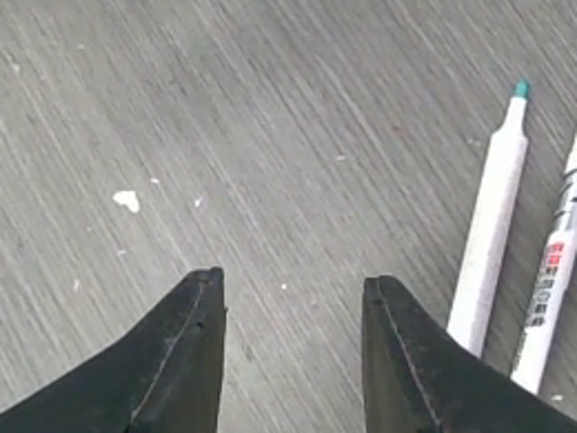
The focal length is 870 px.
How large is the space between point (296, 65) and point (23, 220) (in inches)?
4.74

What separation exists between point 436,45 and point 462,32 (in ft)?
0.035

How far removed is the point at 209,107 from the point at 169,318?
8.50 inches

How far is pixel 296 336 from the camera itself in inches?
12.52

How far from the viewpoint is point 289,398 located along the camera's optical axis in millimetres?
317

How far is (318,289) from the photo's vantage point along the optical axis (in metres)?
0.318

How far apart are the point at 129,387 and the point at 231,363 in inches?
9.04

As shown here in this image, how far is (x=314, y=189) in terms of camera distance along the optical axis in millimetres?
320

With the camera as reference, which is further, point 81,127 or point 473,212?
point 81,127

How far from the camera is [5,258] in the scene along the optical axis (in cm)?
33.7

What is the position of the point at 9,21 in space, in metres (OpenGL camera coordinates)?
(-0.110, 0.077, -0.343)

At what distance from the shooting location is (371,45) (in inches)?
12.59

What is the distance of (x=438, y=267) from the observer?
12.26 inches

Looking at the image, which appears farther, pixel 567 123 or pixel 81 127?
pixel 81 127

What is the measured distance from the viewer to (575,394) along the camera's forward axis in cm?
30.2

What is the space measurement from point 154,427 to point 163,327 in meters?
0.034

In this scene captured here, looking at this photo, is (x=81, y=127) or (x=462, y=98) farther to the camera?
(x=81, y=127)

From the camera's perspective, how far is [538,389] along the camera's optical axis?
304 mm

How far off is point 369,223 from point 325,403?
2.61 inches

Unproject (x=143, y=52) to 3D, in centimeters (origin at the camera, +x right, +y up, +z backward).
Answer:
(-5.6, 6.3, -33.4)

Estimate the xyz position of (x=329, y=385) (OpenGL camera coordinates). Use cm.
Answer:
(1.5, -6.0, -31.5)
